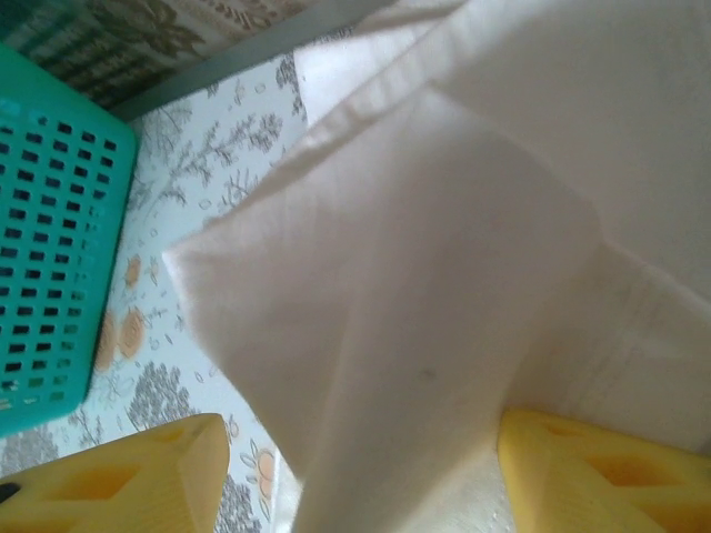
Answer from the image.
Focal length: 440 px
<question>If you measured from the camera, how much farther would the surface at [138, 131] be than the surface at [577, 488] (centimeters)? A rough figure will do. Use a full sentence.</question>
<answer>Along the optical axis, the surface at [138, 131] lies beyond the surface at [577, 488] by 23cm.</answer>
<question>Where along the depth axis is the surface at [133, 307], counting from the camera (centimeters)? A rough figure will do. Use a full sentence.</question>
<answer>The distance between the lens and the surface at [133, 307] is 26cm.</answer>
<question>Give an estimate of the distance between the surface at [480, 218] and the surface at [347, 171]. Report lengths in centimeters. A rough figure will do. Use a full sentence.</question>
<answer>The distance from the surface at [480, 218] to the surface at [347, 171] is 5cm.</answer>
<question>Between the surface at [111, 71] and the surface at [480, 218], which is further from where the shot was taken? Use a full sentence.</question>
<answer>Comparing how far the surface at [480, 218] and the surface at [111, 71] are from the camera, the farther is the surface at [111, 71].</answer>
<question>Would you say the surface at [194, 478] or the surface at [347, 171] is farther from the camera? Use a full sentence.</question>
<answer>From the camera's viewpoint, the farther of the surface at [194, 478] and the surface at [347, 171] is the surface at [347, 171].</answer>
<question>Now find how far the surface at [133, 307] is from the surface at [194, 478]. Report lengths in centimeters. A rough figure will do. Use a full sentence.</question>
<answer>Measured point to point, the surface at [194, 478] and the surface at [133, 307] are 21cm apart.</answer>
<question>Say how far the surface at [111, 71] is from the surface at [577, 488]. Report lengths in centimeters. A rough figure will do. Use a full sentence.</question>
<answer>Measured point to point, the surface at [111, 71] and the surface at [577, 488] are 39cm apart.</answer>
